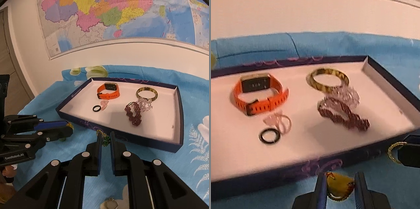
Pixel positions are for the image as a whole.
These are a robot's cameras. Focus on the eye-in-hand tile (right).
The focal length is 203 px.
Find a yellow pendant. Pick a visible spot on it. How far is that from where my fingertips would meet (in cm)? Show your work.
Where the fingertips would meet: at (339, 178), depth: about 13.1 cm
Yellow pendant: at (339, 186), depth: about 12.0 cm
Forward = object depth - fingertip depth = 12.0 - 13.1 = -1.1 cm
Right of the fingertips: about 0.0 cm
Down from the fingertips: about 0.2 cm
Straight-line distance = sqrt(forward^2 + right^2 + down^2) = sqrt((-1.1)^2 + 0.0^2 + 0.2^2) = 1.1 cm
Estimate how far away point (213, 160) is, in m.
0.18
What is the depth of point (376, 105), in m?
0.29
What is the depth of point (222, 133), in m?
0.20
